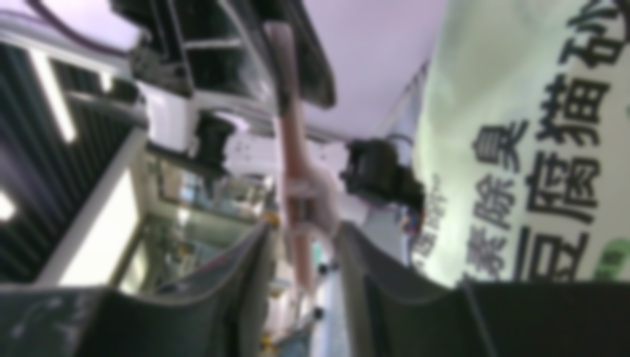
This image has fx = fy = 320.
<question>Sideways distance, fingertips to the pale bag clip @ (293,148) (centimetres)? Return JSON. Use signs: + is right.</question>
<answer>{"right_cm": -0.4}</answer>
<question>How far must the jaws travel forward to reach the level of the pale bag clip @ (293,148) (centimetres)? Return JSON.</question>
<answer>{"answer_cm": 0.6}</answer>
